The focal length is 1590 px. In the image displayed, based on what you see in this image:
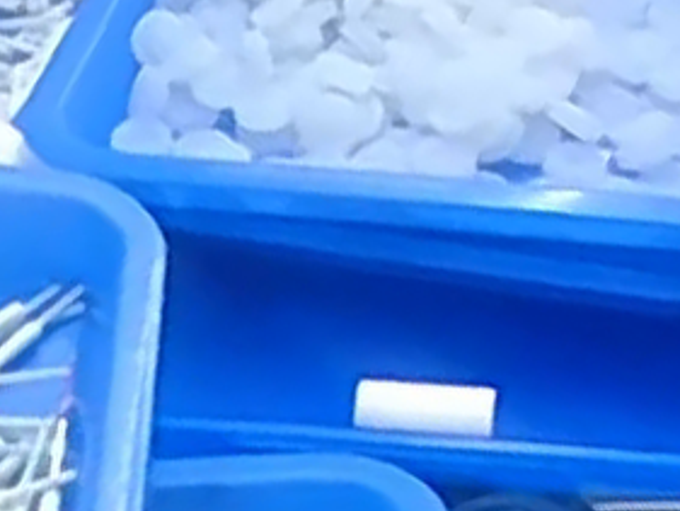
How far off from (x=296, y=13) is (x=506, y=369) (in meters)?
0.151

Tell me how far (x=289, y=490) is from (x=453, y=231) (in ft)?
0.386

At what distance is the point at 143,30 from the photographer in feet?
1.882

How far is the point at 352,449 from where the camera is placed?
436mm

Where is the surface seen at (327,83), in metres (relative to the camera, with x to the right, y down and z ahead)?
(-0.004, -0.058, 0.541)

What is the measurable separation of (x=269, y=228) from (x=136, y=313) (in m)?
0.109

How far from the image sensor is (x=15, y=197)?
0.442m

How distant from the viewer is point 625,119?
0.541 m

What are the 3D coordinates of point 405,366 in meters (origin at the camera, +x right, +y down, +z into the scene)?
(0.022, 0.038, 0.539)

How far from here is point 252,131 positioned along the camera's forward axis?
1.781ft

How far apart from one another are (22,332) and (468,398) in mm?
127

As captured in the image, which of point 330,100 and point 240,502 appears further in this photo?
point 330,100

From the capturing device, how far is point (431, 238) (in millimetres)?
507

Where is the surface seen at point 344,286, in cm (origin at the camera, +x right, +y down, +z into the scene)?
(0.2, 1.0, 52.9)

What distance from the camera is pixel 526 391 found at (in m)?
0.532

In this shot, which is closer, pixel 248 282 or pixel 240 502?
pixel 240 502

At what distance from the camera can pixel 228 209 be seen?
1.703ft

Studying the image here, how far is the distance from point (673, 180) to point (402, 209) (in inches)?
3.62

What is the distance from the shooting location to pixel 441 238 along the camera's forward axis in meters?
0.506

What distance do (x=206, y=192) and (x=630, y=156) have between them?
0.142m
